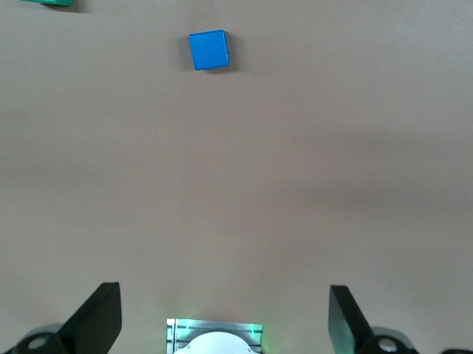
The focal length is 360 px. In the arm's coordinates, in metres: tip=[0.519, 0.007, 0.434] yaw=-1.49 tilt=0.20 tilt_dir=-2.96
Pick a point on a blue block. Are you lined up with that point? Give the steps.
Blue block: at (208, 46)
Spot straight below the gripper: (236, 118)
Offset right in the picture ≈ -0.036 m
Offset up in the picture ≈ 0.113 m
Picture right, in the arm's axes = (cos(yaw), sin(yaw)) = (cos(-1.49), sin(-1.49)) = (0.081, -0.997)
Picture up, in the arm's axes = (-sin(yaw), cos(yaw)) = (0.997, 0.081)
Move = offset right × picture right + offset up × picture up = -0.036 × (0.081, -0.997) + 0.113 × (0.997, 0.081) = (0.110, 0.045) m
Goal = tip + move = (0.519, 0.007) + (0.110, 0.045) = (0.629, 0.052) m
Distance to move = √(0.110² + 0.045²) = 0.119 m
Lined up (within 0.02 m)? 0.119 ≥ 0.02, so no
